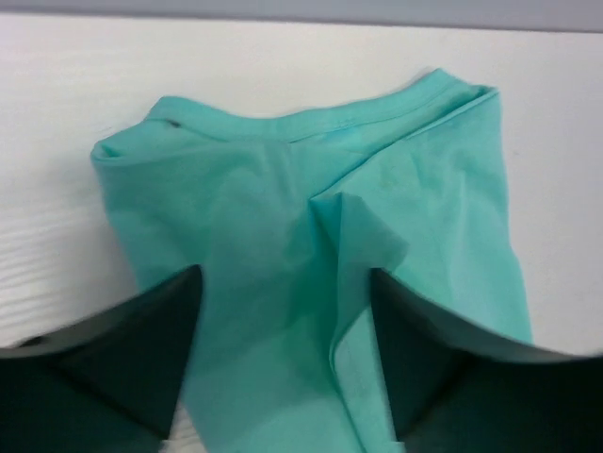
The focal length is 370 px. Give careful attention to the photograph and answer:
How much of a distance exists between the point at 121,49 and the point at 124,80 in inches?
0.55

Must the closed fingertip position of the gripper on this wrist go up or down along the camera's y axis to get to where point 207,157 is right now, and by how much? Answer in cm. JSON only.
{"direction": "up", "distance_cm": 5.2}

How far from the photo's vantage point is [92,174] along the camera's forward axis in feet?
0.516

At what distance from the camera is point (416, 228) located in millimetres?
232

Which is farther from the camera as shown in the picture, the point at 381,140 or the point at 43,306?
the point at 381,140

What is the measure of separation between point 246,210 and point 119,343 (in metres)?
0.109

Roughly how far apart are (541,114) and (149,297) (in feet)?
1.083

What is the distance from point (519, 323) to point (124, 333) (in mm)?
286

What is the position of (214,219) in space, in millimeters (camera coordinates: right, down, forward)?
(-40, -5, 176)

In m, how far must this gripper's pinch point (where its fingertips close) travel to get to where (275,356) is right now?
0.060

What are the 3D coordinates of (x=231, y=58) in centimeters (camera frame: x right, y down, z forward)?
(-3.5, -8.8, 18.7)

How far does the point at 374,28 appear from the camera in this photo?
0.746ft

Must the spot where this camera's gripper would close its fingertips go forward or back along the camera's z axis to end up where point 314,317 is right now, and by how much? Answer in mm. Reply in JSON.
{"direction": "forward", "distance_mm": 47}

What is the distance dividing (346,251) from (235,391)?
0.087 meters

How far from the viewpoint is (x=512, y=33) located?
0.286 m

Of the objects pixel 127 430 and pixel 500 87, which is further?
pixel 500 87

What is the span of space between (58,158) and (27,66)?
3.8 cm

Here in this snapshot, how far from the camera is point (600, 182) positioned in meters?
0.336

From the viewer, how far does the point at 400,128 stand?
231 mm

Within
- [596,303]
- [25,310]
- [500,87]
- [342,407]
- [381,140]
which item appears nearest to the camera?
[25,310]

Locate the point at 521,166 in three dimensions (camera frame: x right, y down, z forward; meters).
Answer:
(0.173, -0.050, 0.286)

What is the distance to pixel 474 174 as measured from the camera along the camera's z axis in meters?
0.260

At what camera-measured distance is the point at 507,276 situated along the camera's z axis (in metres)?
0.272

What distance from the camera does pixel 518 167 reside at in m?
0.284

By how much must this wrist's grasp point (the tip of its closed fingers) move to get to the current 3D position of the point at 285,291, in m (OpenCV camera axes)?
(-0.002, 0.014, 0.041)

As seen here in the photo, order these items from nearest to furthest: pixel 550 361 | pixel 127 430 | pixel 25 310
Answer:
1. pixel 550 361
2. pixel 127 430
3. pixel 25 310
